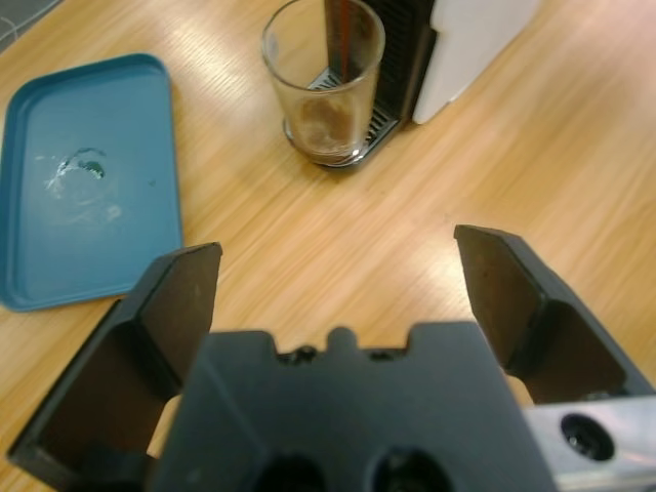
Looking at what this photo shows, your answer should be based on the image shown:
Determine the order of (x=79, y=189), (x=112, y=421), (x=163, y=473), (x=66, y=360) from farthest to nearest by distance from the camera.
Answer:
(x=79, y=189)
(x=66, y=360)
(x=112, y=421)
(x=163, y=473)

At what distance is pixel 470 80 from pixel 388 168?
119 millimetres

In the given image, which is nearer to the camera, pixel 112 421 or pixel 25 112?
pixel 112 421

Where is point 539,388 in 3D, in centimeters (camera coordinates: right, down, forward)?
(5.3, 3.2, 7.9)

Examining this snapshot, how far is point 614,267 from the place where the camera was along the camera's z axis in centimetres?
25.4

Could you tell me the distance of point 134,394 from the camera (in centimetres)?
7.4

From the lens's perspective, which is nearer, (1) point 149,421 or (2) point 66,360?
(1) point 149,421

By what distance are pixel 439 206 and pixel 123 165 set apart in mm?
294

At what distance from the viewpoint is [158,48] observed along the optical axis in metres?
0.311

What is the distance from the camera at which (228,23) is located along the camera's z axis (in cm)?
31.5

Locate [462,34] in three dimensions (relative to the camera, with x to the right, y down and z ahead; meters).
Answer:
(0.086, -0.155, 0.202)

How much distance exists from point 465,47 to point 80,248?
1.171 feet

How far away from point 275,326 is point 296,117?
16.1 cm

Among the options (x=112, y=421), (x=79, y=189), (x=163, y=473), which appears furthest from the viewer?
(x=79, y=189)

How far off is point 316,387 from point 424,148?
280 mm

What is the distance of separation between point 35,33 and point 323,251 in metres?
0.418

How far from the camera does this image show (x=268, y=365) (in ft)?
0.170

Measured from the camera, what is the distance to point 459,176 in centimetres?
27.5

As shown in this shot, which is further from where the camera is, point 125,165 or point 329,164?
point 125,165

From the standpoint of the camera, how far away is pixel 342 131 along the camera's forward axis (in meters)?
0.219

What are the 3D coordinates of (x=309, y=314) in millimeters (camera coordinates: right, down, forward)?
(-22, 40, 254)

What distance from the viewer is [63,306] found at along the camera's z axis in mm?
259

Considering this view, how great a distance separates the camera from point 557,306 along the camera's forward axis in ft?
0.231
